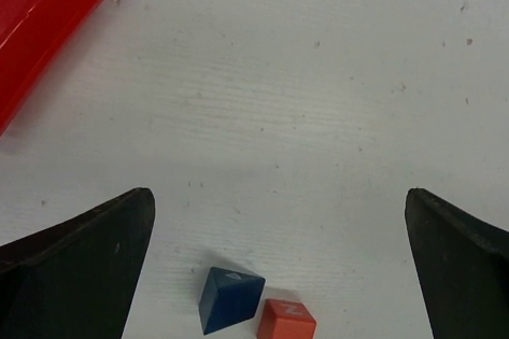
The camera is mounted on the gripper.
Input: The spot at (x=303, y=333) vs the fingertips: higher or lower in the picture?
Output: Lower.
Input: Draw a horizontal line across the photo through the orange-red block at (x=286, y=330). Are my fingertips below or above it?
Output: Above.
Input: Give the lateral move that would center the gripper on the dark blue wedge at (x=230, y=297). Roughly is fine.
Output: Left by 3 cm.
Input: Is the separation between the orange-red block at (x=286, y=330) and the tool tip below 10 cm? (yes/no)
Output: No.
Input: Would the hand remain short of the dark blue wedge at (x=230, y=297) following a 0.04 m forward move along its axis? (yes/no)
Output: No.
